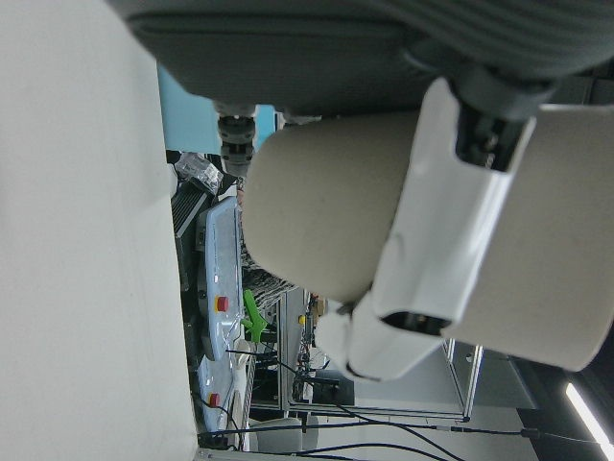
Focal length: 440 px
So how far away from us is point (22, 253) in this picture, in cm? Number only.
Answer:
35.5
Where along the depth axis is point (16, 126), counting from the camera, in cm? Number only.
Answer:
34.2
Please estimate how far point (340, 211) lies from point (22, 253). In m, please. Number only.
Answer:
0.346
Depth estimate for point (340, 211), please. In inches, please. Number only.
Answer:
4.0
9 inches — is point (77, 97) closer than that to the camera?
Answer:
Nope
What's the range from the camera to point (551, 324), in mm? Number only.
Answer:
91
